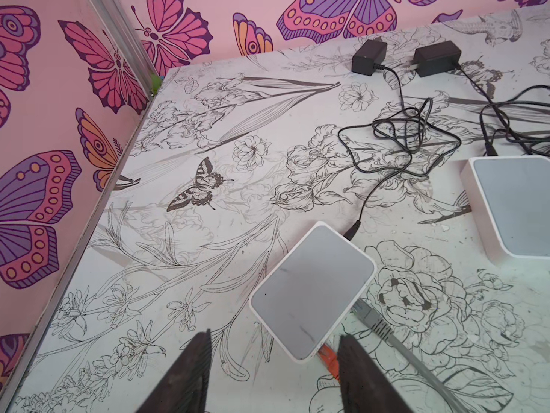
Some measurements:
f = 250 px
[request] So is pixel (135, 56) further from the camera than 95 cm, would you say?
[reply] nope
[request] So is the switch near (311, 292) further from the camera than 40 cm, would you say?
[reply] nope
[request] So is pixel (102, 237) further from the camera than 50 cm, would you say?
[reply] nope
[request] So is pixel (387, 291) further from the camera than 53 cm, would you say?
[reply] nope
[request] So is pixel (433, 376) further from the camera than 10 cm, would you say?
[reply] yep
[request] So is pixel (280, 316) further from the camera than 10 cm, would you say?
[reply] yep
